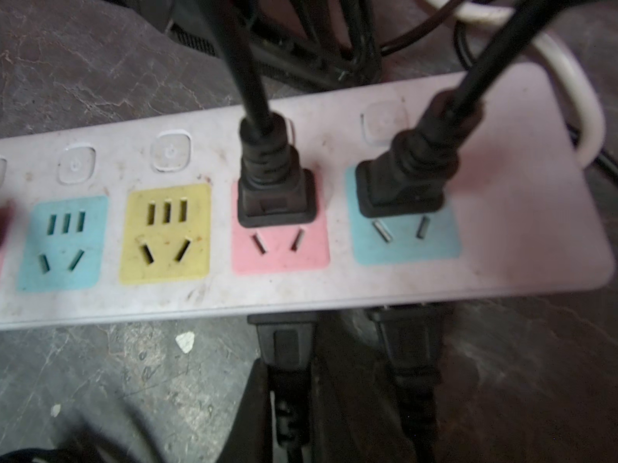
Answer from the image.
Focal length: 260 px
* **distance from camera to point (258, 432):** 6.3 centimeters
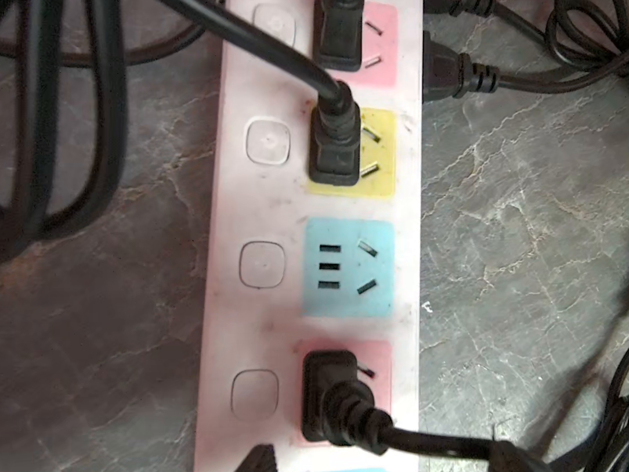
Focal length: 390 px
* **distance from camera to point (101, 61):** 7.6 centimeters
